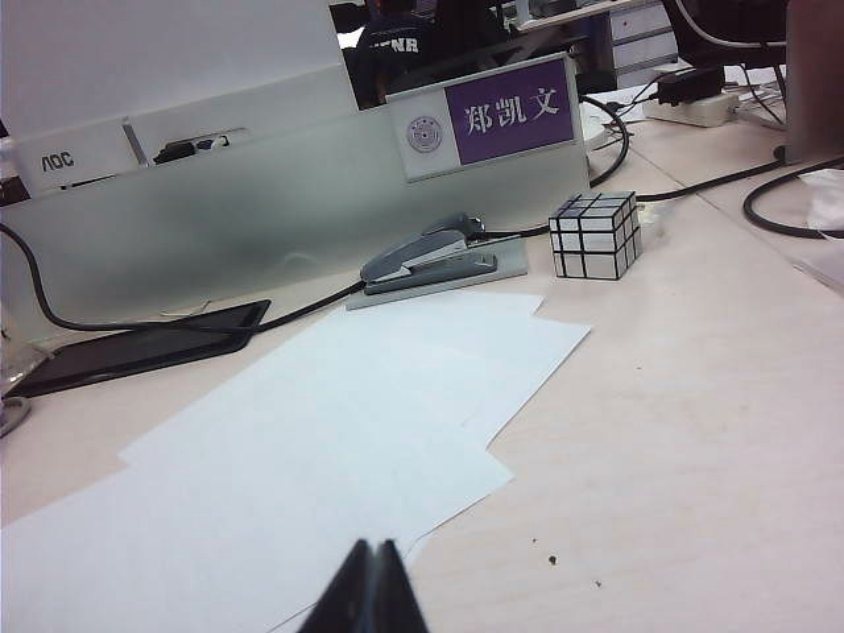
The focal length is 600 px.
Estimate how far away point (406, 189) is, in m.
0.65
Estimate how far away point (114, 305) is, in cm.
72.8
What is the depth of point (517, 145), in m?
0.63
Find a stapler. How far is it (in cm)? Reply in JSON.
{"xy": [435, 256], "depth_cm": 58.6}
